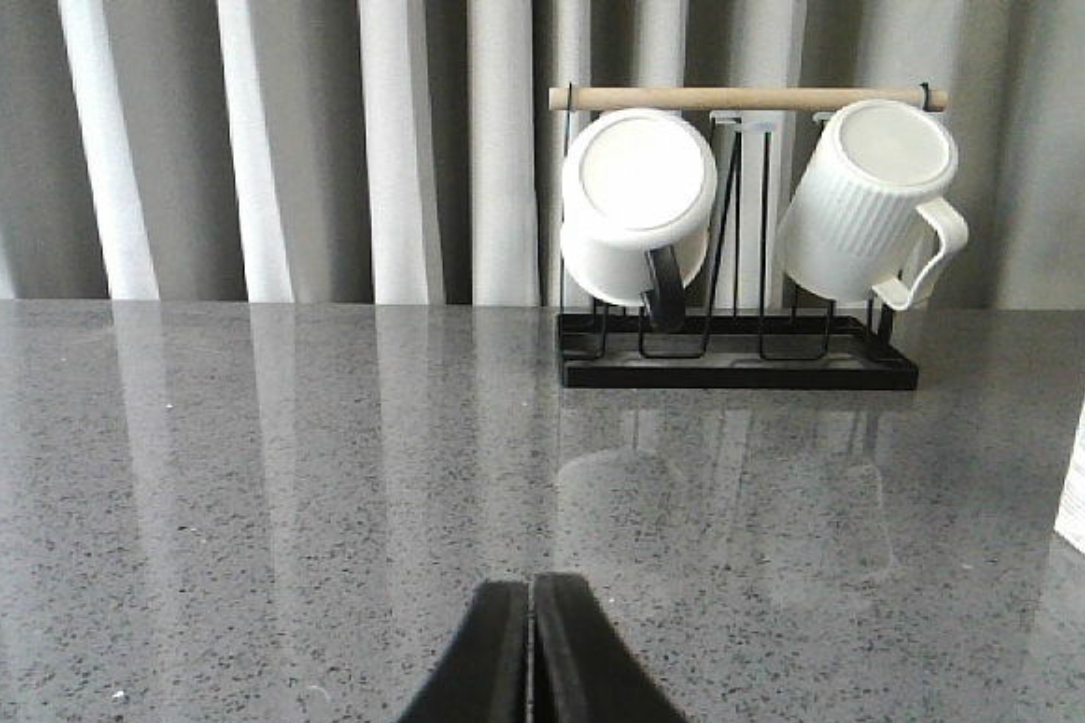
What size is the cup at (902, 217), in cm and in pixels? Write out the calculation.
True size ≈ 9.6 cm
Opposite edges: (805, 173), (963, 246)
Size in pixels = √((963 − 805)² + (246 − 173)²) = 174 px
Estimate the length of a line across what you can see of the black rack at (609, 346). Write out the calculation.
True size ≈ 17.9 cm
Opposite edges: (737, 386), (739, 114)
Size in pixels = √((739 − 737)² + (386 − 114)²) = 272 px
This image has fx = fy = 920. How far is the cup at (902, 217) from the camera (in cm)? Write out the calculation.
Distance from the camera = focal length × true size / size in pixels = 920 × 9.6 / 174 = 50.8 cm
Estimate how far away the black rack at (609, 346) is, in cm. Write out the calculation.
Distance from the camera = focal length × true size / size in pixels = 920 × 17.9 / 272 = 60.5 cm
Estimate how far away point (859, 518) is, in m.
0.415
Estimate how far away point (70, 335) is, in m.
0.676
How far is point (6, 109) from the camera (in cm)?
74.9
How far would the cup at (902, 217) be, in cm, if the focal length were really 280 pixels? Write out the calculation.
Distance from the camera = focal length × true size / size in pixels = 280 × 9.6 / 174 = 15.4 cm
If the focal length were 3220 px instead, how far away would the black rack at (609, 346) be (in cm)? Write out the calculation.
Distance from the camera = focal length × true size / size in pixels = 3220 × 17.9 / 272 = 211.9 cm
